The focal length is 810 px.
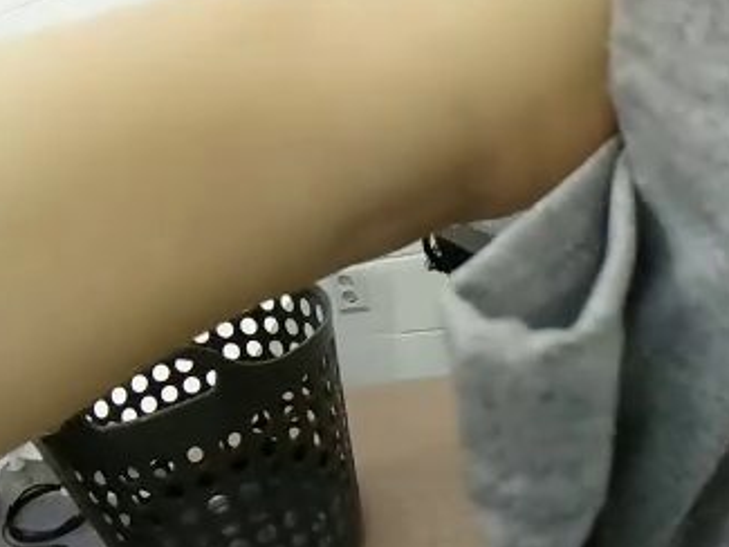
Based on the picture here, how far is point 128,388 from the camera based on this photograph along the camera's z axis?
2.134 ft

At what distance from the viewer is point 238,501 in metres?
0.495

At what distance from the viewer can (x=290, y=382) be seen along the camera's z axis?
50.2 centimetres

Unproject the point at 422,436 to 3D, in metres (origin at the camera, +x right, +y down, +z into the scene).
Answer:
(0.051, 0.150, 0.734)

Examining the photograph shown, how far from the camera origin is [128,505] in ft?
1.583

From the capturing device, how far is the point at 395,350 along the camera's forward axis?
2.075 meters

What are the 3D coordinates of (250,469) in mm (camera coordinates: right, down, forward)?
(-73, 121, 492)

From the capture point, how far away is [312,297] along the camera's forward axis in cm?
61.1

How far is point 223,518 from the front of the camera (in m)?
0.495

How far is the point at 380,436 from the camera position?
747 millimetres

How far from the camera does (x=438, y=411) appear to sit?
76.2 centimetres
